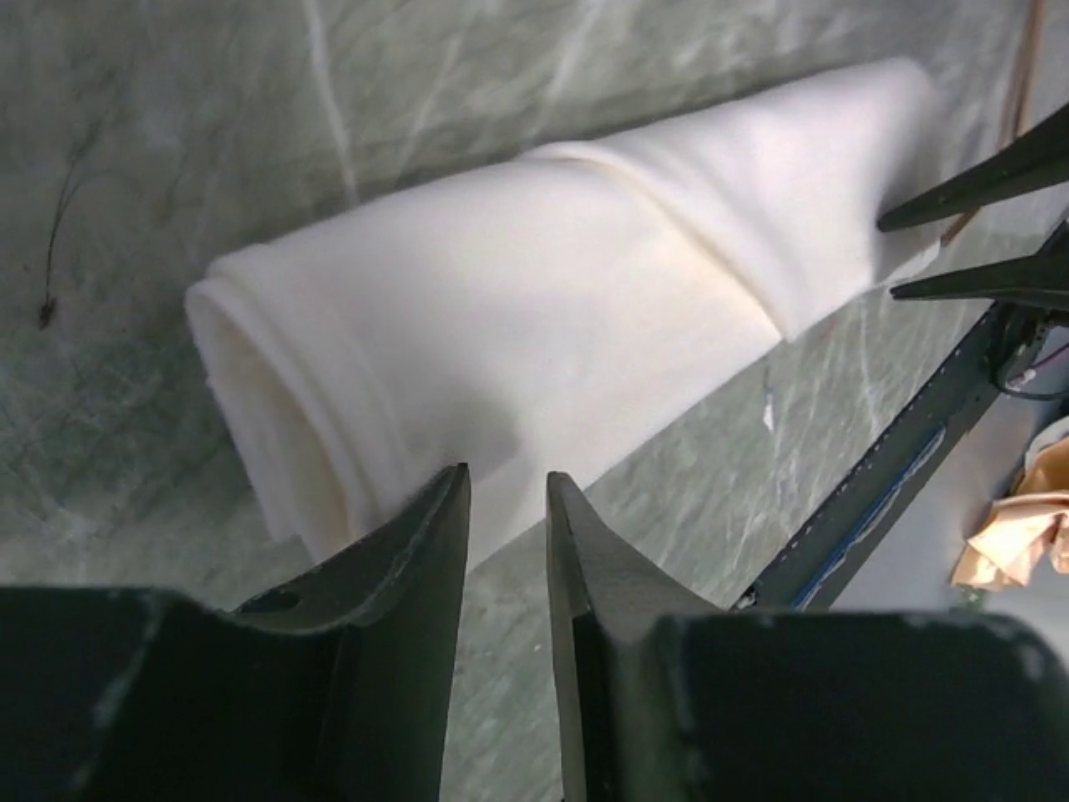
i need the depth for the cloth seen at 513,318 Around 5.9 in.
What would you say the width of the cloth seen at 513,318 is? About 3.3 in across.
